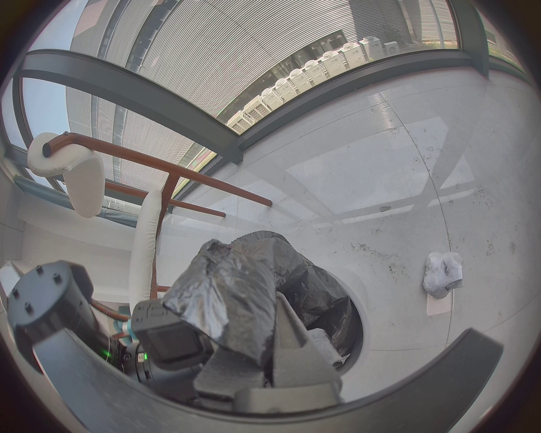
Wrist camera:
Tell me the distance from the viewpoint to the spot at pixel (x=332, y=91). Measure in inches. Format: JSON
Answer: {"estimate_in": 18.9}
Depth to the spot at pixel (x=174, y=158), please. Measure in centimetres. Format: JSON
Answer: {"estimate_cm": 93.8}
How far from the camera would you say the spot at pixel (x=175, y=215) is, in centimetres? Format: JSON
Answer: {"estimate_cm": 153.2}
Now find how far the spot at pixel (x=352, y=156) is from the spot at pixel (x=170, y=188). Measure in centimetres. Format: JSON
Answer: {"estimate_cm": 57.8}
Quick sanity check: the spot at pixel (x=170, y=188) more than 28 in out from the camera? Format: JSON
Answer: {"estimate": false}
